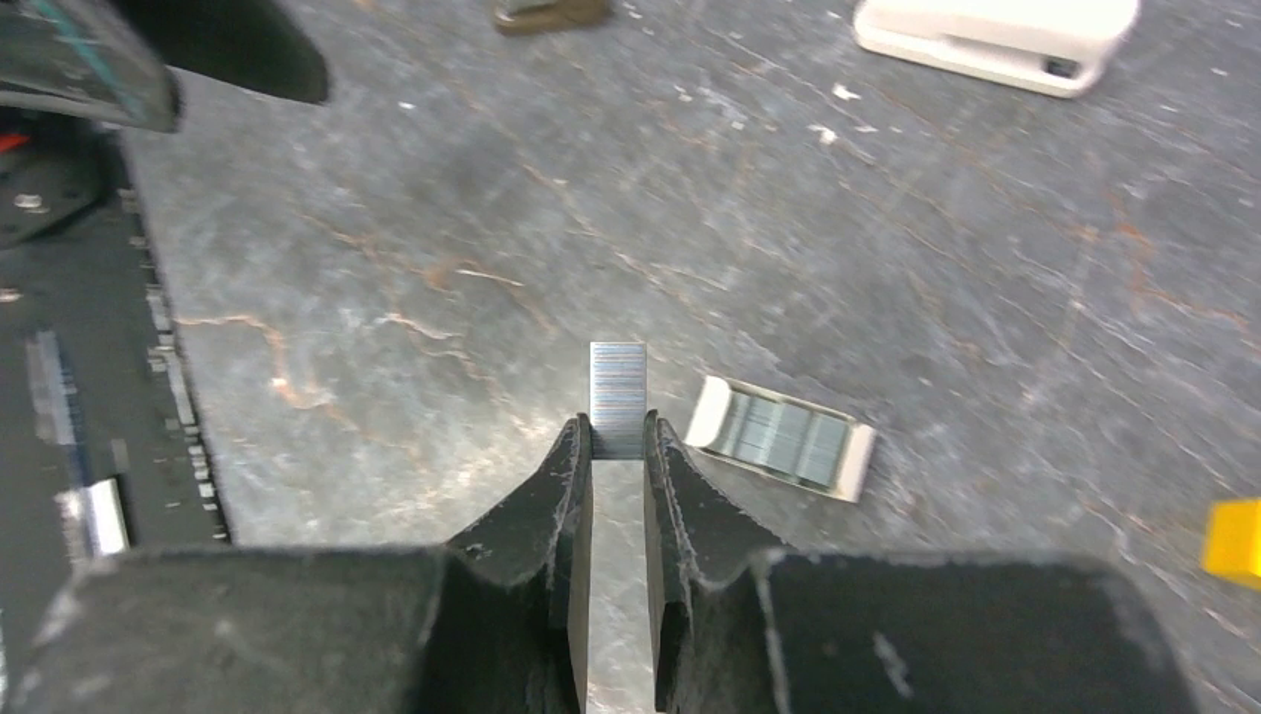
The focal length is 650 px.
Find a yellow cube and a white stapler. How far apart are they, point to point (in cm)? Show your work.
Yellow cube: pixel (1227, 519), depth ~ 22.2 cm
White stapler: pixel (1022, 43), depth ~ 26.8 cm
Offset in the image plane ~ 19.3 cm
Depth offset = 26.8 - 22.2 = 4.6 cm
Total distance = sqrt(offset in the image plane**2 + depth offset**2) = sqrt(19.3**2 + 4.6**2) = 19.8 cm
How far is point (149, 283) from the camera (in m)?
0.34
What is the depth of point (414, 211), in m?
0.33
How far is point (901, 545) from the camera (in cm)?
24.4
